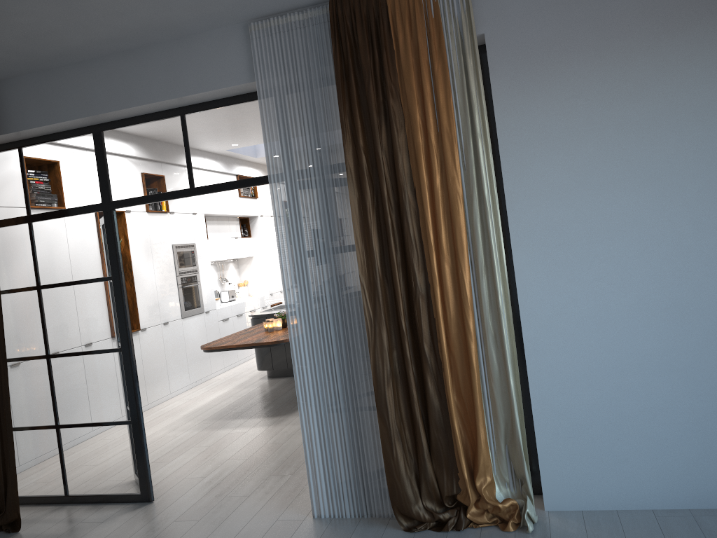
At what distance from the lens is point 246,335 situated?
6.85 m

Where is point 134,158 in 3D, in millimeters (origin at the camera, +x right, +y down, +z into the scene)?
(-1563, -655, 4325)

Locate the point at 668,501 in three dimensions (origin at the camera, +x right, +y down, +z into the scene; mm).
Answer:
(1661, 1332, 3328)

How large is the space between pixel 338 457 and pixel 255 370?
5562 mm

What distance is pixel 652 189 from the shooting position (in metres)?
3.28

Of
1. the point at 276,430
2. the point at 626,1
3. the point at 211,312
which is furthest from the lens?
the point at 211,312

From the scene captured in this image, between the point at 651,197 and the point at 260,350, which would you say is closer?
the point at 651,197

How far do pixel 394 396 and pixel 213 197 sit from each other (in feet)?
22.4

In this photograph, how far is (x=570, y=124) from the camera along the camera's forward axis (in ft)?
11.1

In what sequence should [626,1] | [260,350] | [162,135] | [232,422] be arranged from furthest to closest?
[260,350] → [232,422] → [162,135] → [626,1]

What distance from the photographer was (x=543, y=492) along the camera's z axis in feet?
11.5

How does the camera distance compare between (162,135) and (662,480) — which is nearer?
(662,480)

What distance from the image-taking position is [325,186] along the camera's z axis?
3.69 metres

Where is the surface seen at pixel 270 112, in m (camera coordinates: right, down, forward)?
(-0.53, -0.85, 3.77)

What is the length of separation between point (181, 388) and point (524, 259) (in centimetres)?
596

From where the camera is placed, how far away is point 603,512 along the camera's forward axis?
3389 millimetres

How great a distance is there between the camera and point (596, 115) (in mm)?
3338

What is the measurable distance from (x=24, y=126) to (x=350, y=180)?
243 centimetres

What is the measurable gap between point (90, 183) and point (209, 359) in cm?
493

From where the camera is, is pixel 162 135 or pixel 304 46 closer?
pixel 304 46

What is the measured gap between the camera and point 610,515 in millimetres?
3349

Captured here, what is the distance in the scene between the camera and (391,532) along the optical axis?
348 centimetres

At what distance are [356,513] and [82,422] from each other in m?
2.19
